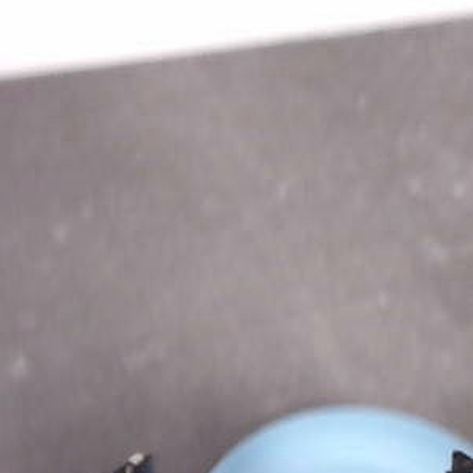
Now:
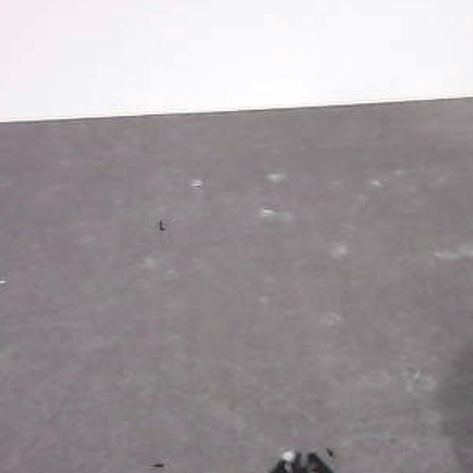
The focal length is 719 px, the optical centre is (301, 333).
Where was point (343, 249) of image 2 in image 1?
[24, 364]
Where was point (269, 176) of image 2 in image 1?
out of view
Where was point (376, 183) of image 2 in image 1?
[61, 234]
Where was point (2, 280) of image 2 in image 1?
out of view
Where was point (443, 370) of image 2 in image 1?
out of view
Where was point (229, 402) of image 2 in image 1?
out of view
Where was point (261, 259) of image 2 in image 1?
out of view
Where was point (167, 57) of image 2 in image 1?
out of view
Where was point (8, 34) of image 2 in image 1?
out of view
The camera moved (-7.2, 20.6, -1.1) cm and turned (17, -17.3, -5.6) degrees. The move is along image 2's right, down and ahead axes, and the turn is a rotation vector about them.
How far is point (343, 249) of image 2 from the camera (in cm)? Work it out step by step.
Same point in image 1: (24, 364)
Lens distortion: small
Without the rotation = (24, 364) rotated by (-17, 17.3, 5.6) degrees = (235, 561)
Shift in y = 561 - 249 = 312 px
Pixels from centre = 561 - 333 = 228 px
Depth = (focal length * move down - pixels from centre * move ahead) / shift = (719 * 20.6 - 228 * (-1.1)) / 312 = (14811.4 - (-250.8)) / 312 = 15062.2 / 312 = 48.3 cm
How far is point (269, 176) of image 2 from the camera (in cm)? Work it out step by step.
Same point in image 1: out of view, so can't triangulate
Depth by eye ~ 59.5 cm
